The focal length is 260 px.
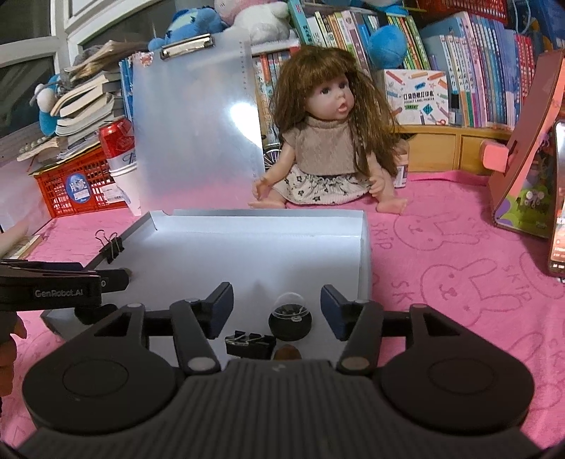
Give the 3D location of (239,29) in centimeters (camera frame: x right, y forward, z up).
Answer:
(-6.9, 36.0, 33.9)

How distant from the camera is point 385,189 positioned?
0.329 metres

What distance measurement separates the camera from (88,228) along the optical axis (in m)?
0.430

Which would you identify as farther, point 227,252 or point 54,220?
point 54,220

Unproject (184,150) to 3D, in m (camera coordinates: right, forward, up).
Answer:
(-0.160, 0.411, 0.125)

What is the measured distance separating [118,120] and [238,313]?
0.369m

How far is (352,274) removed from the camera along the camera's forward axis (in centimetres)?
23.6

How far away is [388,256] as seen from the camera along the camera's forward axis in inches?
10.03

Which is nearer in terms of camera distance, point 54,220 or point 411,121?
point 411,121

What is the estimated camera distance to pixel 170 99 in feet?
1.286

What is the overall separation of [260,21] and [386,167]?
344 millimetres

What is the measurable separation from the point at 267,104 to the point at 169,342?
1.199 feet

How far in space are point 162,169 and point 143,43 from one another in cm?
29.2

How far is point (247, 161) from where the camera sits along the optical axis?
1.317 ft

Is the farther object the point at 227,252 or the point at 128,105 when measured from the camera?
the point at 128,105

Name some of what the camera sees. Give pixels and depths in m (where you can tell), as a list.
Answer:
- tray [365, 247]
- black domed ball [290, 319]: 0.188 m

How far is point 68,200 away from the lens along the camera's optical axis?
519mm

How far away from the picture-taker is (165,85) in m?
0.384
